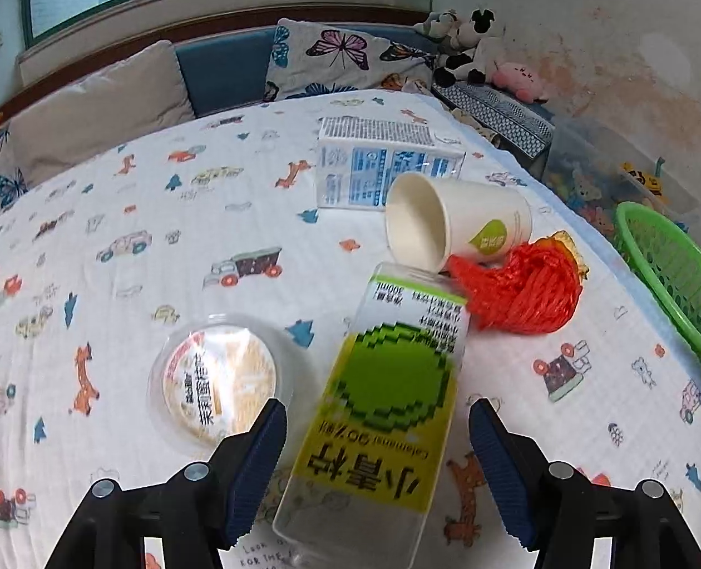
As the crow flies, the surface at [340, 343] to the surface at [479, 351] is 83 mm.
From the surface at [645, 329] to the surface at [128, 195] it is 496 mm.
The range from the camera to the surface at [645, 329] is 207 mm.
The camera sees the surface at [479, 351] at a depth of 191 mm.
The surface at [340, 343] sits 190 mm from the camera.
The depth at the surface at [128, 195] is 289 mm.
The camera is separated from the surface at [369, 210] by 271 mm.
